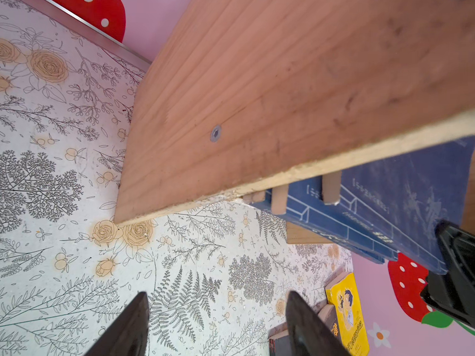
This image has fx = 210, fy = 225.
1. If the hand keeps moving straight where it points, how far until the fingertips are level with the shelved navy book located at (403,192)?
2.7 in
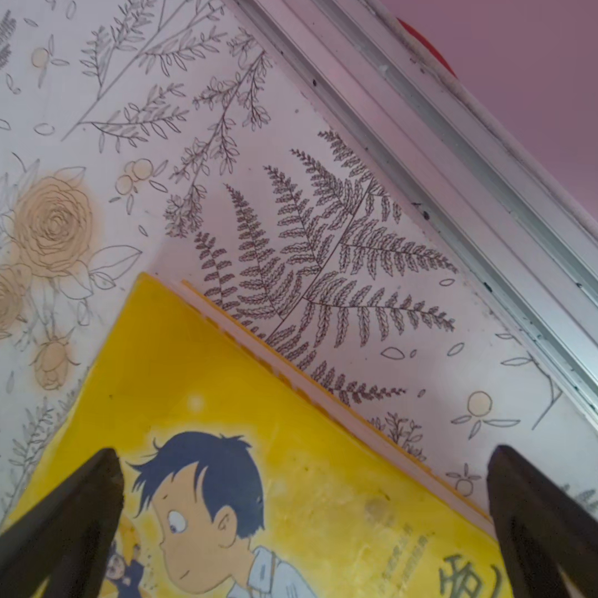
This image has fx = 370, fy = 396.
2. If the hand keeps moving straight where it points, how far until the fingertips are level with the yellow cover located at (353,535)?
0.3 in
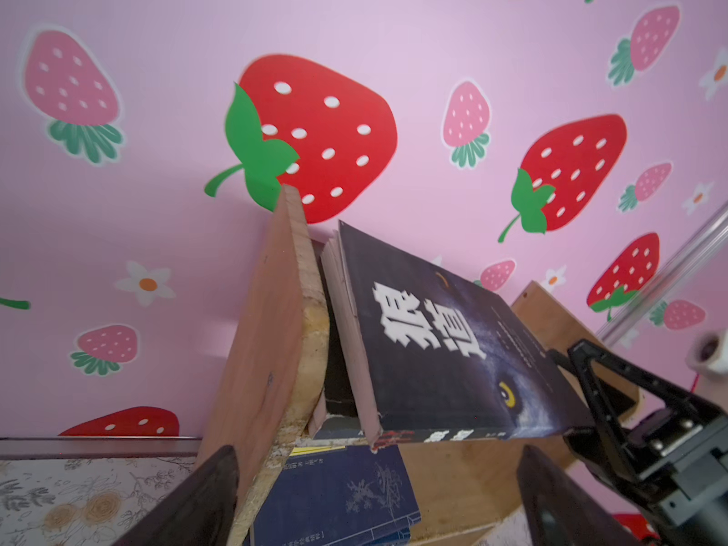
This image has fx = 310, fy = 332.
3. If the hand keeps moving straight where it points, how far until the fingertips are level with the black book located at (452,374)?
3.2 in
